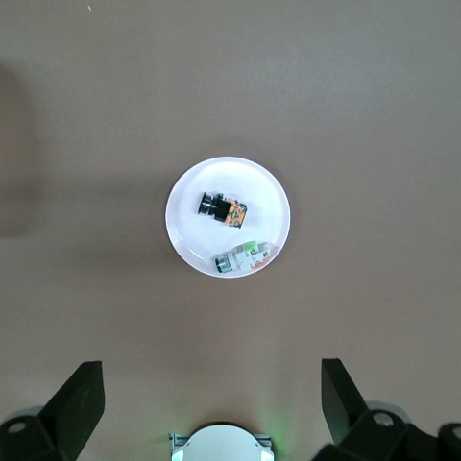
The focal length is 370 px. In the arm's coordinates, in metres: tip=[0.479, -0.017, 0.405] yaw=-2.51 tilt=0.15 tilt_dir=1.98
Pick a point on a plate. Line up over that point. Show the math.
Plate: pixel (201, 239)
Where the gripper would land: (234, 204)
Error right in the picture ≈ -0.053 m
Error up in the picture ≈ -0.059 m
Picture right, in the arm's axes = (cos(yaw), sin(yaw)) = (cos(-2.51), sin(-2.51)) = (-0.807, -0.590)
Picture up, in the arm's axes = (-sin(yaw), cos(yaw)) = (0.590, -0.807)
Move = error right * picture right + error up * picture up = -0.053 * (-0.807, -0.590) + (-0.059) * (0.590, -0.807) = (0.008, 0.079) m
Goal = tip + move = (0.479, -0.017) + (0.008, 0.079) = (0.487, 0.062) m
Length of the move = sqrt(0.008^2 + 0.079^2) = 0.079 m
Lined up before moving (within 0.02 m)? 0.079 >= 0.02, so no
